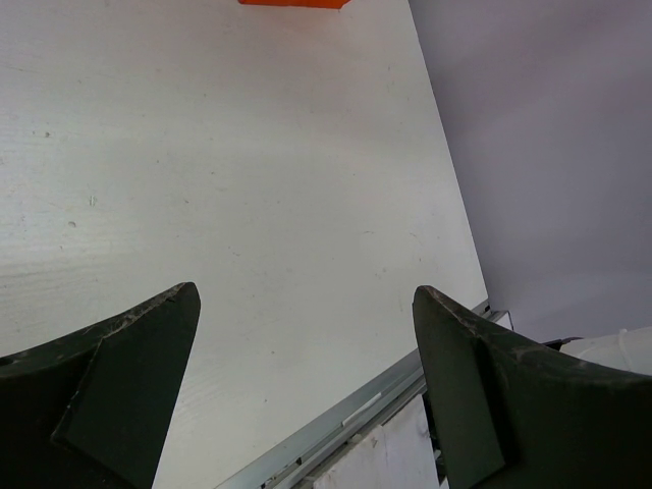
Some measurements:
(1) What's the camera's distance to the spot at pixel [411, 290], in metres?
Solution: around 0.523 m
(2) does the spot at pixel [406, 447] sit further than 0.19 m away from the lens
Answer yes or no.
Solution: yes
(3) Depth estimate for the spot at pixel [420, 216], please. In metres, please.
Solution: around 0.594 m
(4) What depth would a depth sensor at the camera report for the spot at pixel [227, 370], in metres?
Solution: around 0.294 m
